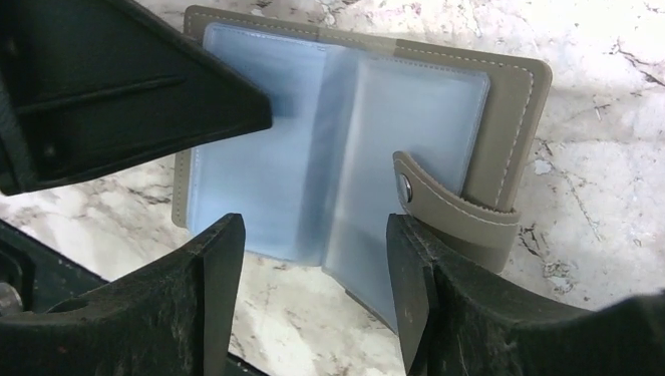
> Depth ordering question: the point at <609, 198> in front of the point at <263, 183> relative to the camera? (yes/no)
yes
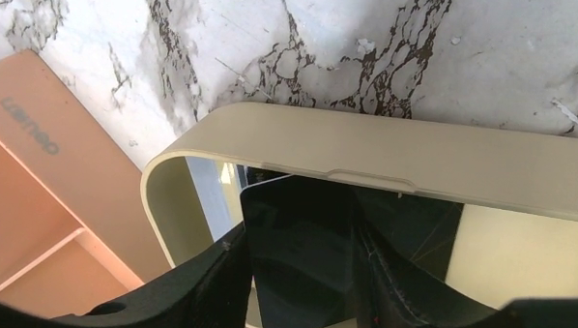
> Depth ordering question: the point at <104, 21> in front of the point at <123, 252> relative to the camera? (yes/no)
yes
